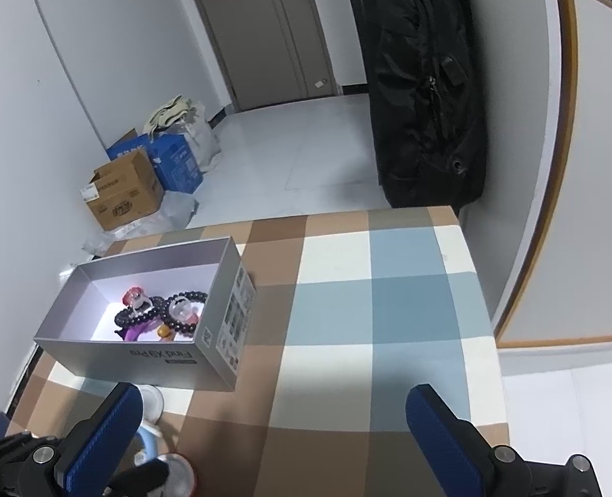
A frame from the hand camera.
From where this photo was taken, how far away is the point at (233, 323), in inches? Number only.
8.5

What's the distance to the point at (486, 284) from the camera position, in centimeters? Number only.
45.4

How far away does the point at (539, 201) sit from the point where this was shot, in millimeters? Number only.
278

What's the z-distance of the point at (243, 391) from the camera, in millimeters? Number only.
196

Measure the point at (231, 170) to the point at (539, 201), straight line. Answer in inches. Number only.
55.5

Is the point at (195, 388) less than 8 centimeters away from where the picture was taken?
no

